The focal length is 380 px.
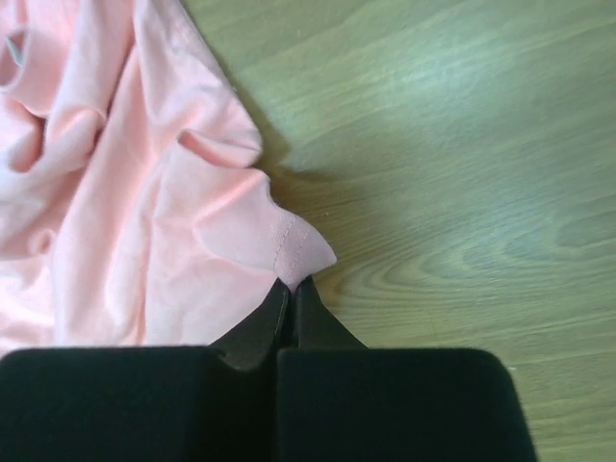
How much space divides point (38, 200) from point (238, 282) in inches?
4.73

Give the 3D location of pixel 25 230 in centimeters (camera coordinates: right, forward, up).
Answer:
(-16.1, 21.0, 0.1)

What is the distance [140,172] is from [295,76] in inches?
3.87

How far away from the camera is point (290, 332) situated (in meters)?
0.09

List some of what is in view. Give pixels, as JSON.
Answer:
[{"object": "stitched hem", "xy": [300, 252]}]

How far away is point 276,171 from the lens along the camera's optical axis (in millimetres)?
195

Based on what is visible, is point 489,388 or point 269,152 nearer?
point 489,388

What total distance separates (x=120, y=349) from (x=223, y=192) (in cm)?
15.7

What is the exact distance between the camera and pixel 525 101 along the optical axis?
0.17m

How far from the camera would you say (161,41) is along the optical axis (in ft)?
0.59

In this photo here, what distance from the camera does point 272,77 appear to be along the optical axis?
184 millimetres

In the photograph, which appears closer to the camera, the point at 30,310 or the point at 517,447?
the point at 517,447

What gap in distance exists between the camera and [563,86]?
165mm

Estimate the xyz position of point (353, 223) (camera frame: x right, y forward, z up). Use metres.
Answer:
(0.022, 0.196, 0.005)

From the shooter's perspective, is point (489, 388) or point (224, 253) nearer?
point (489, 388)

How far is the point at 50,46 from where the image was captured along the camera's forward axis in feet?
0.62

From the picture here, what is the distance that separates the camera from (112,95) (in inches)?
7.67

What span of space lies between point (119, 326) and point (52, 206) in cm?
7.8
